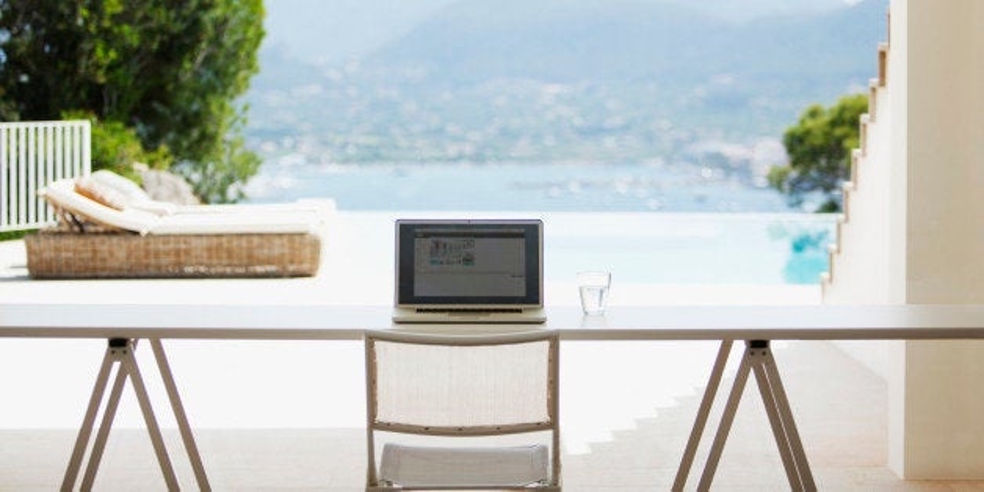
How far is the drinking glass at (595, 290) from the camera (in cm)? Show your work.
Endpoints: (594, 271), (594, 315)
True span ≈ 10.6 cm
Apparent span = 315 - 271 = 44 px
Focal length ≈ 1380 px
Depth = focal length · true span / apparent span = 1380 · 10.6 / 44 = 332.5 cm
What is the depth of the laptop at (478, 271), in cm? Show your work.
Endpoints: (395, 271), (543, 271)
True span ≈ 35.9 cm
Apparent span = 543 - 395 = 148 px
Depth = focal length · true span / apparent span = 1380 · 35.9 / 148 = 334.7 cm
